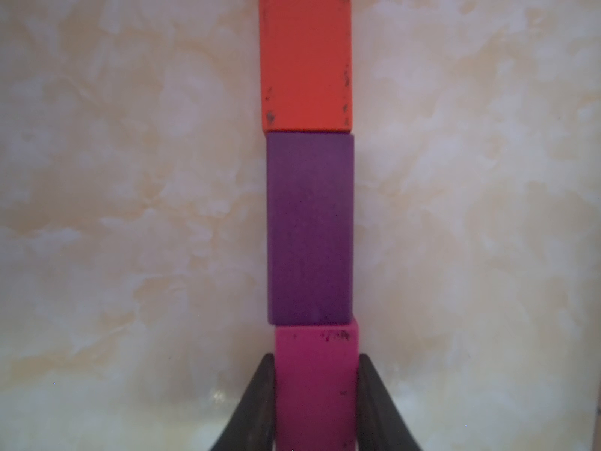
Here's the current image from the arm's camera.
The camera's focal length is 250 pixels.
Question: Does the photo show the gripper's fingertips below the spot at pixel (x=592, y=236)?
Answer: yes

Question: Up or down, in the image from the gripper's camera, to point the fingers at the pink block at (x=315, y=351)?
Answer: up

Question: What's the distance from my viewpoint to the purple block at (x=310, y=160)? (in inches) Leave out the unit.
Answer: 3.2

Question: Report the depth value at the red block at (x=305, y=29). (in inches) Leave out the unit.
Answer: 3.1

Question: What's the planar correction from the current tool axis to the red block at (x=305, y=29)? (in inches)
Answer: left 0.1 / up 4.1

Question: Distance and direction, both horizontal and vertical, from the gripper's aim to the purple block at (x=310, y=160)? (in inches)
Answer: left 0.1 / up 2.7

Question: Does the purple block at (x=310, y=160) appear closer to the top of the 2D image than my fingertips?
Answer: yes

